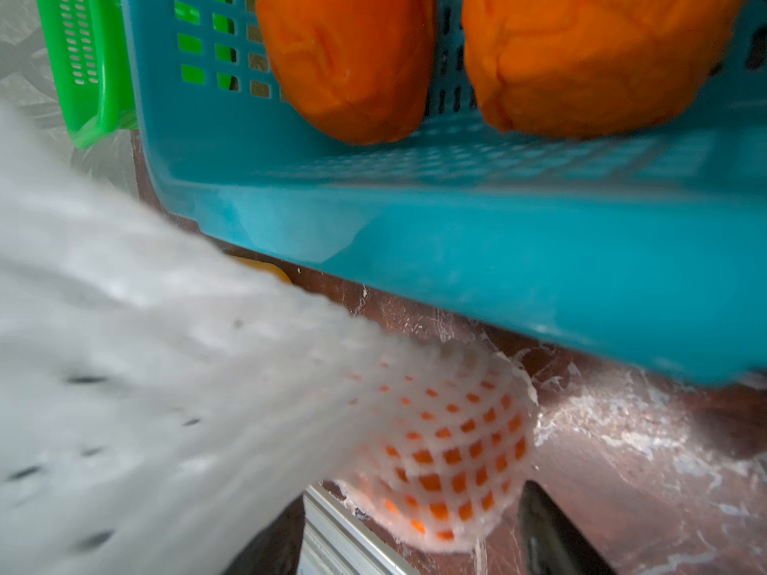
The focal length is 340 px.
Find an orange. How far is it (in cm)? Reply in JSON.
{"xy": [350, 51], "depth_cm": 11.8}
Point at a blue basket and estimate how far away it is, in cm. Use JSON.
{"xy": [693, 248], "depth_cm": 3.2}
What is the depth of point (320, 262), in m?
0.072
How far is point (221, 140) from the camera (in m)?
0.154
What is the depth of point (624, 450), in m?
0.133
